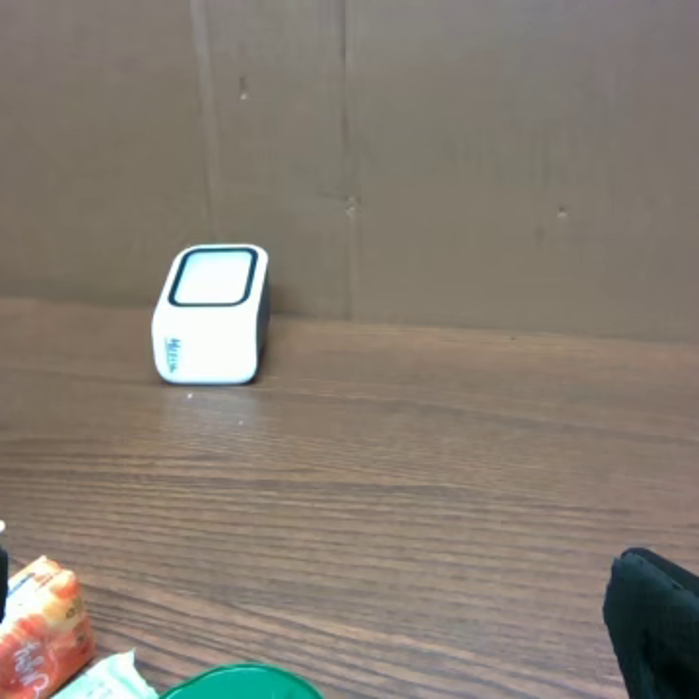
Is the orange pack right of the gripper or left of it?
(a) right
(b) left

b

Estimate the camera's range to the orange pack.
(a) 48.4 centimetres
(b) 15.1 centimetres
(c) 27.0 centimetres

c

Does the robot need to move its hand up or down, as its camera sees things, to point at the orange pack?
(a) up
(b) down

b

